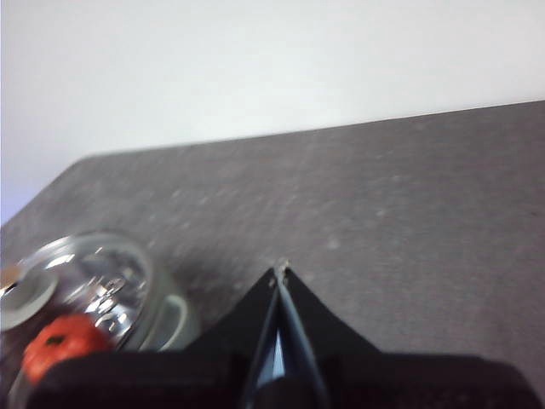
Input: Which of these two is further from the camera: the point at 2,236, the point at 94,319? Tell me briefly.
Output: The point at 2,236 is deeper.
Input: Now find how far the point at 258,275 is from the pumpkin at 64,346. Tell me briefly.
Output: approx 0.240 meters
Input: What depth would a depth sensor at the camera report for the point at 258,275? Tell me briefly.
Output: About 0.530 meters.
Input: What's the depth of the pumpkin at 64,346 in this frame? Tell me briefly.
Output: 0.384 meters from the camera.
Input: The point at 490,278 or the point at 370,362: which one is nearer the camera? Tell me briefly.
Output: Looks like the point at 370,362.
